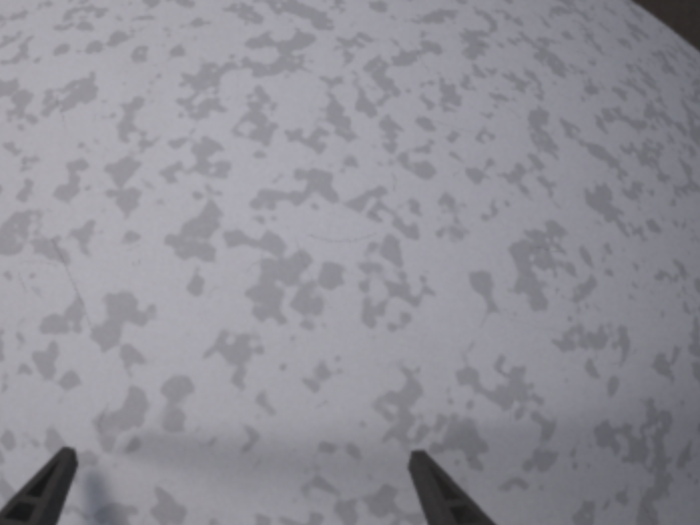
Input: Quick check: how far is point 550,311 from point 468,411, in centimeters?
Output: 4.7
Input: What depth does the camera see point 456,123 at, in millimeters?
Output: 186
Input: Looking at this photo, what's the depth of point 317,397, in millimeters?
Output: 134
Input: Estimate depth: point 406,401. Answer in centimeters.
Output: 13.8
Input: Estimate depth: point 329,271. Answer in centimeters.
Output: 15.0
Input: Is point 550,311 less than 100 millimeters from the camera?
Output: no
